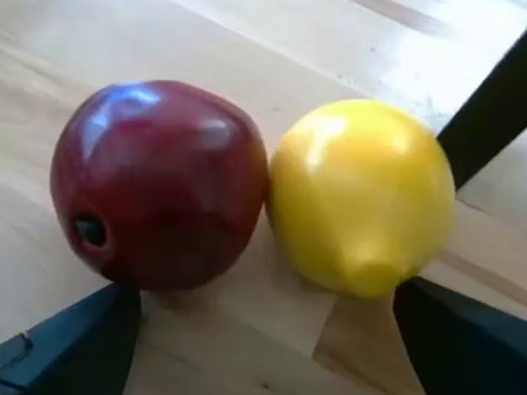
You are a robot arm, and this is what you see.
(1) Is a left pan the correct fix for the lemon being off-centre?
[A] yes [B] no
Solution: [B] no
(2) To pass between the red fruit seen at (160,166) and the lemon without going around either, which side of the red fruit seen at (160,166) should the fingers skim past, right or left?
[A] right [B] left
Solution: [A] right
